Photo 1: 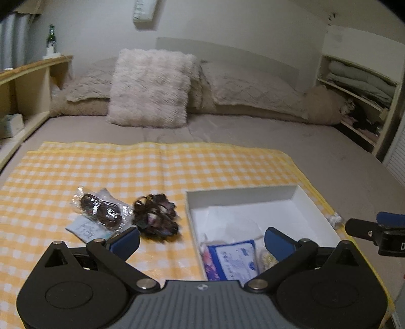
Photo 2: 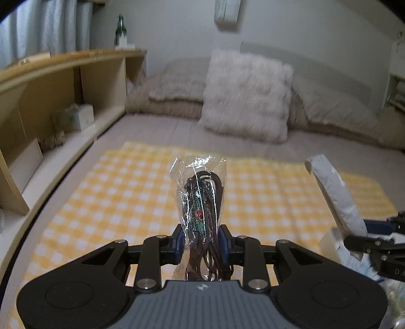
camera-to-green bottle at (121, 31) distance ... 0.758 m
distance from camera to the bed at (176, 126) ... 0.734 m
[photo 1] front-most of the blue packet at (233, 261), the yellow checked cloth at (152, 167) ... The blue packet
